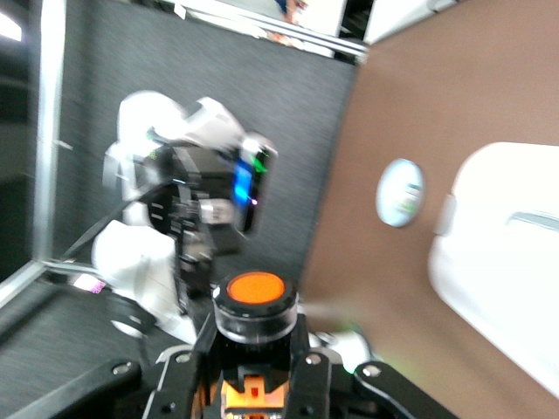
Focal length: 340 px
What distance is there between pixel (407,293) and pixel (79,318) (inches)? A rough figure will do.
About 48 in.
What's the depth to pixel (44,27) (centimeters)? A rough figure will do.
About 120 cm.
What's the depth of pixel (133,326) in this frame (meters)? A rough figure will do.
About 0.56 m.
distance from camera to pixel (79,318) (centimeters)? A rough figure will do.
About 130 cm.
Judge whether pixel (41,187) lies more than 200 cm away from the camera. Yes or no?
No.
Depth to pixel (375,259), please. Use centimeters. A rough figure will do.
About 102 cm.
